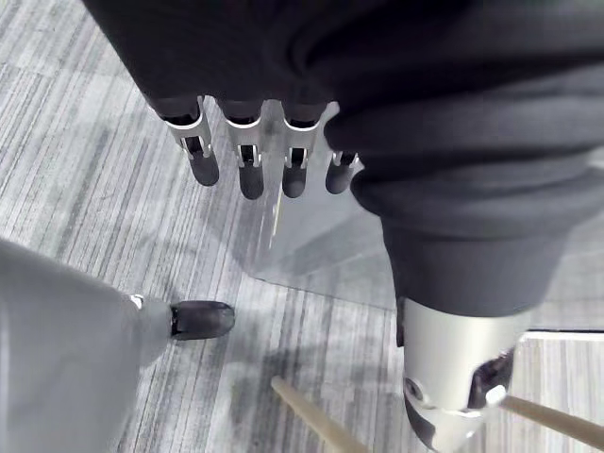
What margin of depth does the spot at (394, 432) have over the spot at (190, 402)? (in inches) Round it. 3 inches behind.
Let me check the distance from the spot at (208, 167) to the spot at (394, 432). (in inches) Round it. That's roughly 25 inches.
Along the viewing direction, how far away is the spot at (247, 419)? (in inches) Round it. That's 20 inches.
